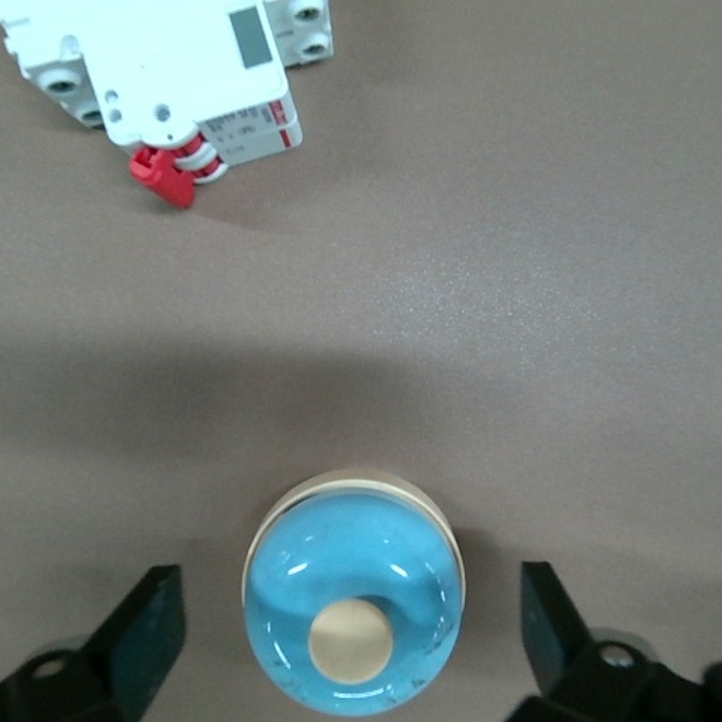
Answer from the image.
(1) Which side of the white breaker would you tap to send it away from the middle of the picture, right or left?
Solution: Right
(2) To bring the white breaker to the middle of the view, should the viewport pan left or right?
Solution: Left
